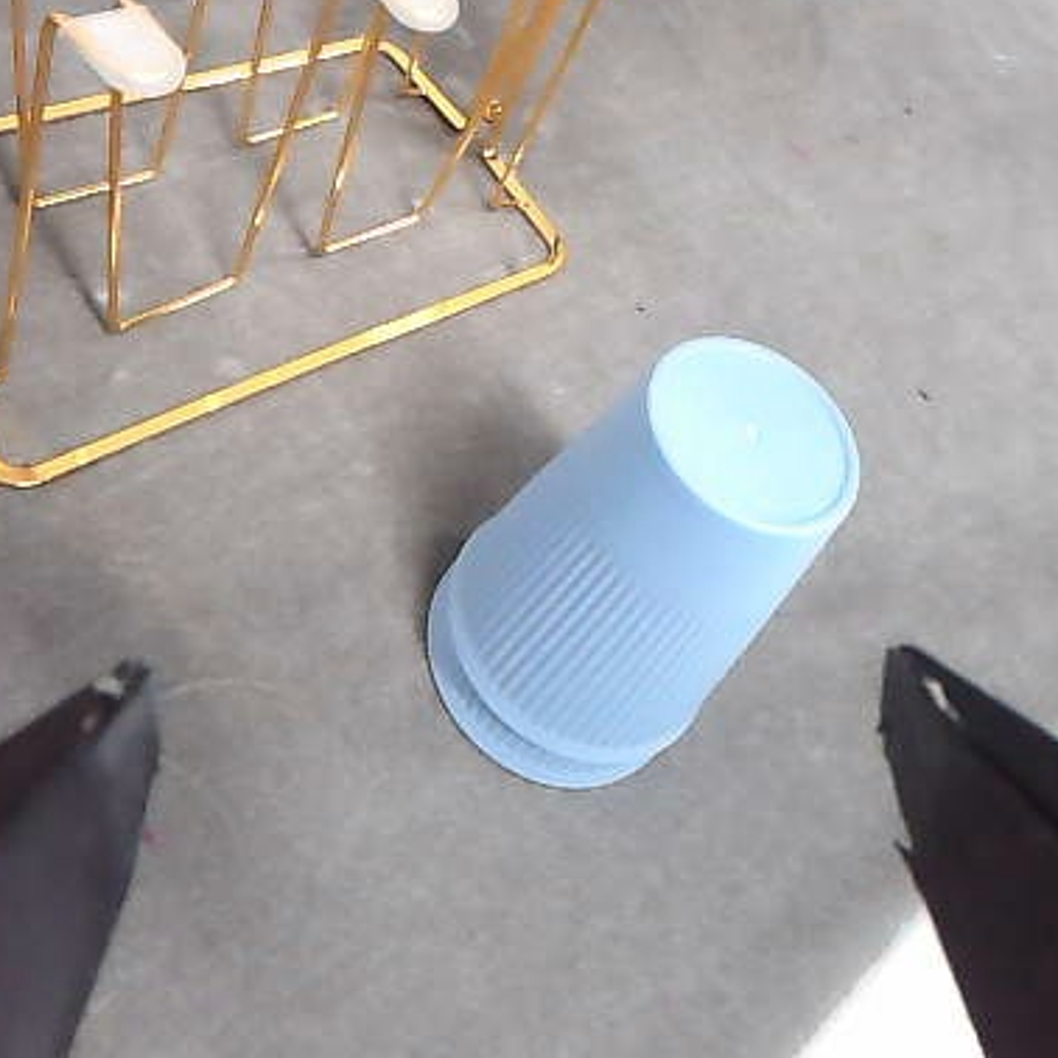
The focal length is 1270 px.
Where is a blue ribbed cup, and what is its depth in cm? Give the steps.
Pixel: (597, 608)
Edge pixels: (532, 477), (749, 641)
Apparent span = √((749 − 532)² + (641 − 477)²) = 272 px
Physical span ≈ 7.0 cm
Depth = focal length × physical span ÷ apparent span = 1270 × 7.0 ÷ 272 = 32.7 cm
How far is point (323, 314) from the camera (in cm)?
43.5
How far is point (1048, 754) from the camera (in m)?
0.099
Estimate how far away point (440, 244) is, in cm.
47.4
